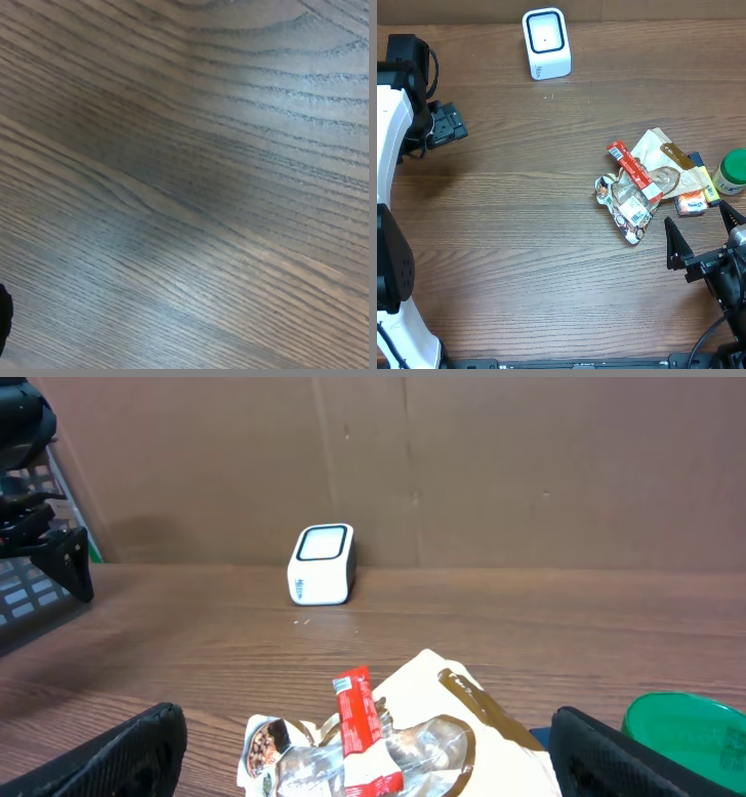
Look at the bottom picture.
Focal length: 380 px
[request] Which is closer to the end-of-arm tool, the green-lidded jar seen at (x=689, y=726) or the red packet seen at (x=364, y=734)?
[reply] The red packet
